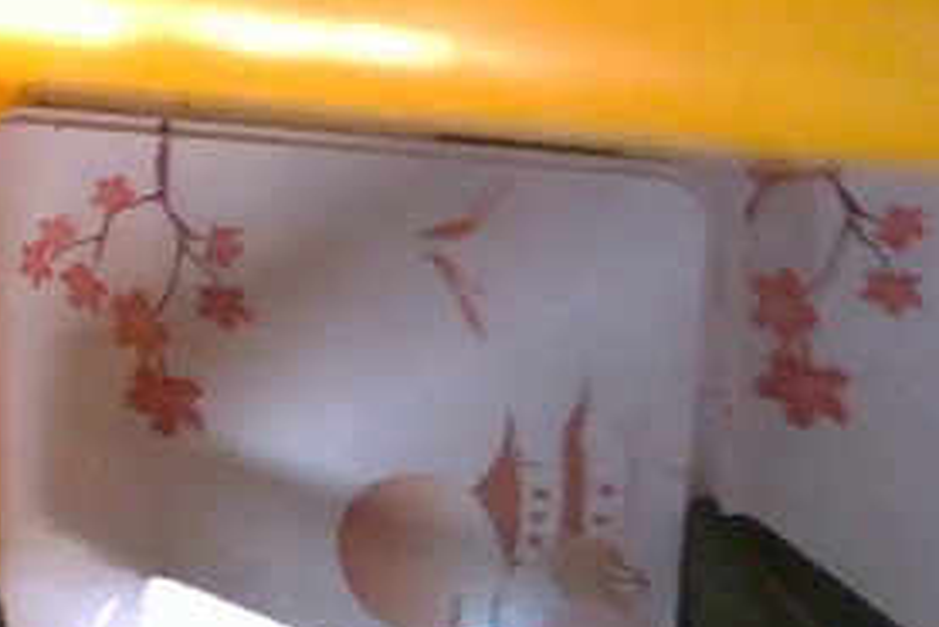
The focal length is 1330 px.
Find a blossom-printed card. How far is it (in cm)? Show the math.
Position in the image: (344, 405)
Opposite edges: (1, 530), (679, 530)
Size in pixels = 679 - 1 = 678 px
Physical size ~ 4.7 cm
Depth = focal length * physical size / size in pixels = 1330 * 4.7 / 678 = 9.2 cm
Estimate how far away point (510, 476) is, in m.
0.088
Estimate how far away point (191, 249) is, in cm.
9.0
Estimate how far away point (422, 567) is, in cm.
8.9
